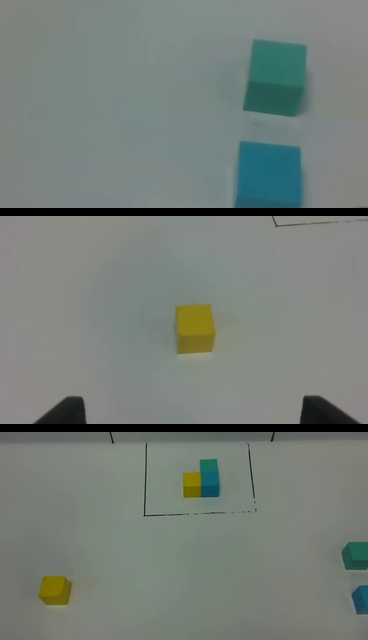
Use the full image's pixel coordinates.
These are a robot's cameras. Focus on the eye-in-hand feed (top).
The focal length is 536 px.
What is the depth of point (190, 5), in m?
0.480
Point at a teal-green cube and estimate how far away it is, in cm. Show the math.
Pixel: (275, 77)
Endpoints: (272, 112), (281, 43)
Size in pixels = √((281 − 272)² + (112 − 43)²) = 70 px
Real size ≈ 5.2 cm
Distance = focal length × real size / size in pixels = 536 × 5.2 / 70 = 39.8 cm
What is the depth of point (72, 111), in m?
0.420
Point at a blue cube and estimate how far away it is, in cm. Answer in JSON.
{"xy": [268, 182], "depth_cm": 33.9}
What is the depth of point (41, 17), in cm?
48.2
